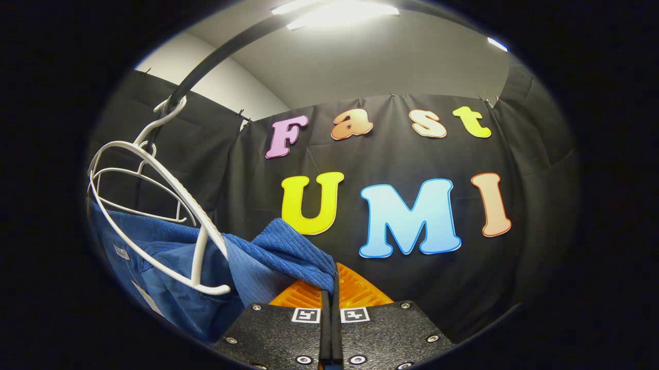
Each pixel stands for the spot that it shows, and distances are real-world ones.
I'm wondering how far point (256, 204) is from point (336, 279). roughly 32.7 in
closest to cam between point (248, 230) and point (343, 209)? point (343, 209)
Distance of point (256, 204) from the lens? roughly 32.6 in
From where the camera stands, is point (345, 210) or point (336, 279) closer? point (336, 279)
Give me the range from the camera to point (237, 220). roughly 31.6 in
